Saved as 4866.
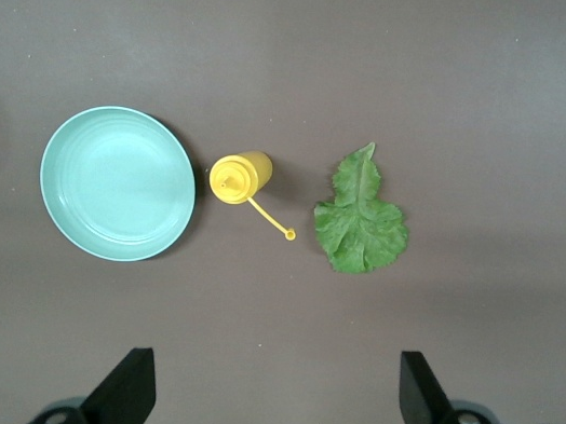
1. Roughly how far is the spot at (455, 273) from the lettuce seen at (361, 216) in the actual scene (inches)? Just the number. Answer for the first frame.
6.0
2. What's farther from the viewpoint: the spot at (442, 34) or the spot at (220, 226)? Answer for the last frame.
spot at (220, 226)
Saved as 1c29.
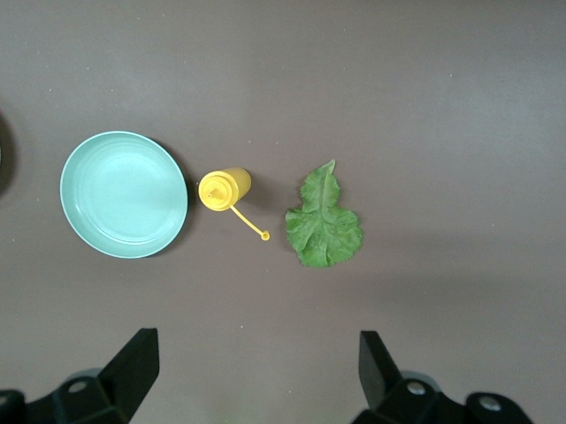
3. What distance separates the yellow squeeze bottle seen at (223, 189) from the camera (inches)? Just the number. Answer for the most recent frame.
15.5
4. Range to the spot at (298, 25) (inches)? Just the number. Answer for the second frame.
19.5
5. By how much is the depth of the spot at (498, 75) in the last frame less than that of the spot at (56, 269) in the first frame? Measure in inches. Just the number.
3.9
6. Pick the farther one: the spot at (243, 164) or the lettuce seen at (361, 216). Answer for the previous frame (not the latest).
lettuce seen at (361, 216)
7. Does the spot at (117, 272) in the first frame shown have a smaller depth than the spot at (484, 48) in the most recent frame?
No.
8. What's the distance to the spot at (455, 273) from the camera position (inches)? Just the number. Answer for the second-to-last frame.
21.6
